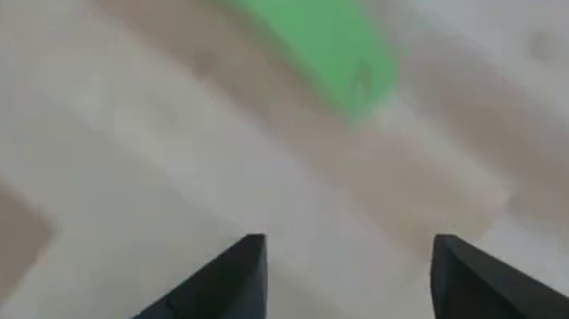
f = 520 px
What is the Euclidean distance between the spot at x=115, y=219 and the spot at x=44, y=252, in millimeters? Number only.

34

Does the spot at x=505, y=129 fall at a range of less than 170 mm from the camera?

Nope.

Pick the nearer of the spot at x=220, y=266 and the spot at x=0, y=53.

spot at x=220, y=266

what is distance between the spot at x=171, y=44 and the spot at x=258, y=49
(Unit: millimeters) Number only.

38

